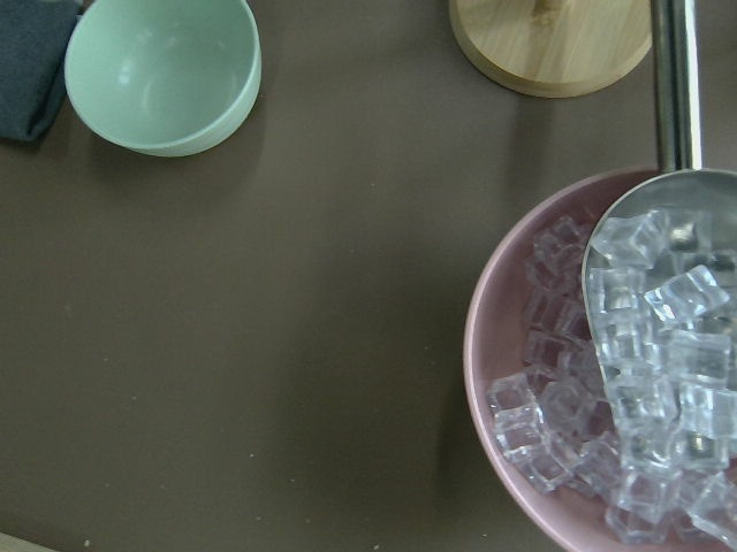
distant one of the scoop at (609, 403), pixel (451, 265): pixel (451, 265)
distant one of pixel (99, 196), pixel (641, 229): pixel (99, 196)
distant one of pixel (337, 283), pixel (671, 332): pixel (337, 283)
